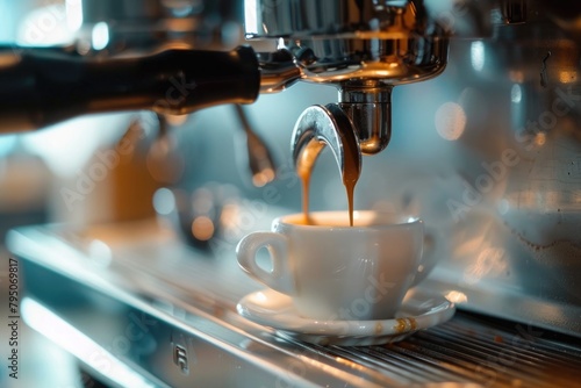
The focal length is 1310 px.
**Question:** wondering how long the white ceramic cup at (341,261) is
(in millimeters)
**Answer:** About 102 mm.

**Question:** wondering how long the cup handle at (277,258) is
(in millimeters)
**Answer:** About 39 mm.

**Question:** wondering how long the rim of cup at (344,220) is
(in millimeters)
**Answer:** About 83 mm.

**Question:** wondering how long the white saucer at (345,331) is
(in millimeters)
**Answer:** About 110 mm.

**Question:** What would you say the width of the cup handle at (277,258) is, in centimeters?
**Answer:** About 2.6 cm.

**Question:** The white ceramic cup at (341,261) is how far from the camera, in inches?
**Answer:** About 26.9 in.

